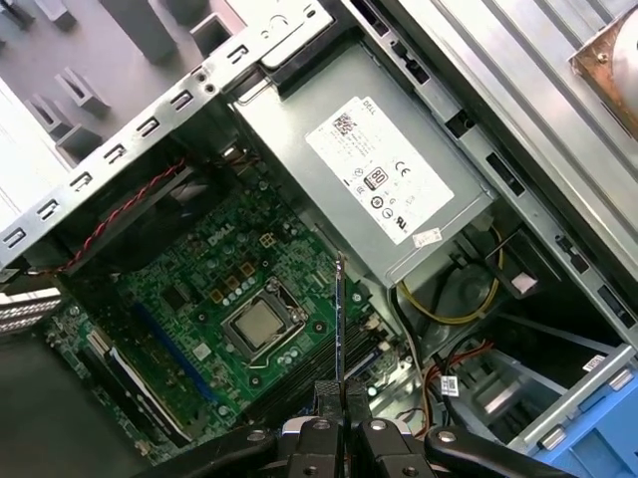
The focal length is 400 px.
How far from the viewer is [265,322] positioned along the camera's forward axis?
1.146 feet

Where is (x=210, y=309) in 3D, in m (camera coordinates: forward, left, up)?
(0.354, 0.095, -0.059)

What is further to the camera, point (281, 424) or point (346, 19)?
point (281, 424)

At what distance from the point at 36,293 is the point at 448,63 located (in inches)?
12.83

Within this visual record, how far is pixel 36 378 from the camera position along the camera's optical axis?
12.49 inches

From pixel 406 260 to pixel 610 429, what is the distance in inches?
5.32

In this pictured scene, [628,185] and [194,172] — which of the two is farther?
[628,185]

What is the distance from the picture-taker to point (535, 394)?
0.908ft

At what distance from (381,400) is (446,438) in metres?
0.271

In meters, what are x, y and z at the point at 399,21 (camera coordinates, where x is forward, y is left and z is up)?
(0.205, -0.043, 0.116)

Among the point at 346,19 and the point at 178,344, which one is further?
the point at 178,344

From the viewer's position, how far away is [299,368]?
34.8cm

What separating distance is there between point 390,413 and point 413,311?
0.096 metres

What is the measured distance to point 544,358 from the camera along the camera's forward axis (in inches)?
10.17

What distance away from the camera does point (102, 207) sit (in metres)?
0.213

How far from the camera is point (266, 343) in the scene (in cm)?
34.9

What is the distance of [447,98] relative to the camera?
0.684 feet

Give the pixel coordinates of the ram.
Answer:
(339, 319)
